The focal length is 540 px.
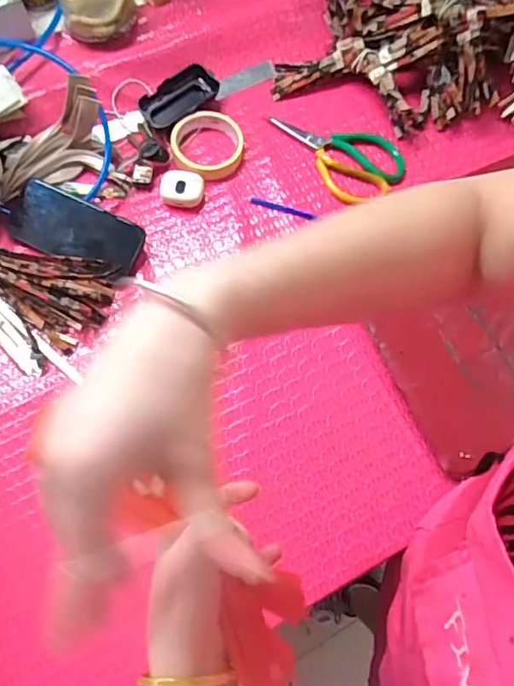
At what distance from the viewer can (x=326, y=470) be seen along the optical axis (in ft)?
1.862

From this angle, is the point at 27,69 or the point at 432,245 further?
the point at 27,69

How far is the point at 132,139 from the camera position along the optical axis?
717mm

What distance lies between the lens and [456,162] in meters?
0.718

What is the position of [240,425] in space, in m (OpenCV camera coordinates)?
(-0.020, 0.091, 0.577)

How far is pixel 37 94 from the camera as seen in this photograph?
703 millimetres

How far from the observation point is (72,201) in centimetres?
63.6

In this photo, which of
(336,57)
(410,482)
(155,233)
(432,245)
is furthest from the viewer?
(336,57)

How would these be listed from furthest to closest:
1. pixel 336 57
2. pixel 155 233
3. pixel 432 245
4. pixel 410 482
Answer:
pixel 336 57
pixel 155 233
pixel 410 482
pixel 432 245

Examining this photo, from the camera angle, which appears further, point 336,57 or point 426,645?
point 336,57

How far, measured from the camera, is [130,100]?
72.2cm

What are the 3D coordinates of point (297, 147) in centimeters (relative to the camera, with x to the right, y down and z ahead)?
(5.0, -25.3, 72.6)

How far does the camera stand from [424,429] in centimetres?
58.6

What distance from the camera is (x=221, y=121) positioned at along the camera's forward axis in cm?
71.6

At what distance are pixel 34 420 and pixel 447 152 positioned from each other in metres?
0.609

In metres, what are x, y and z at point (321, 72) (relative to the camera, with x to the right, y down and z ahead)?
(0.082, -0.357, 0.746)

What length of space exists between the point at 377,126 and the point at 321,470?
1.521ft

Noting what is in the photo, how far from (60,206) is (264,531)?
0.439 m

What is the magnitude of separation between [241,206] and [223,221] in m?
0.031

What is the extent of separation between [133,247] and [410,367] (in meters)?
0.345

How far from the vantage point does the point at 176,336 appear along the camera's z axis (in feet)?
0.655

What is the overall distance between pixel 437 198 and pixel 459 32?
19.96 inches
